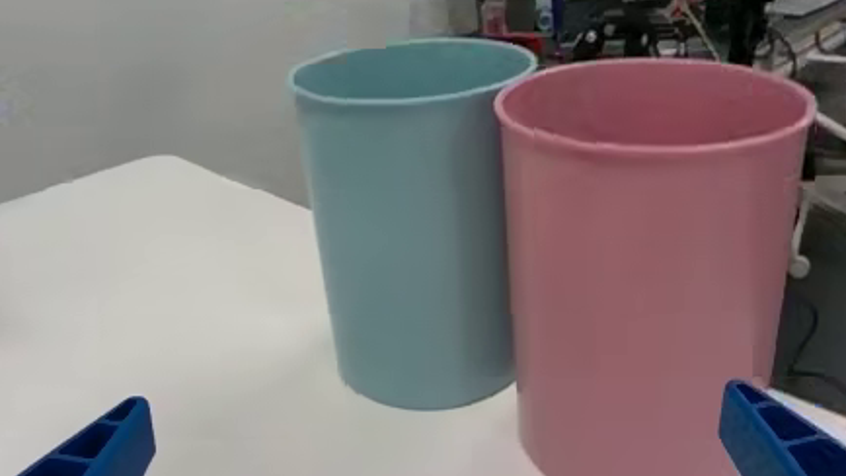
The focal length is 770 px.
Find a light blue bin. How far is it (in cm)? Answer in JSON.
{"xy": [406, 170], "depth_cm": 45.0}
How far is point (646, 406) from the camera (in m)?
0.40
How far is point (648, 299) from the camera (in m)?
0.37
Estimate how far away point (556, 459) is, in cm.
44.9
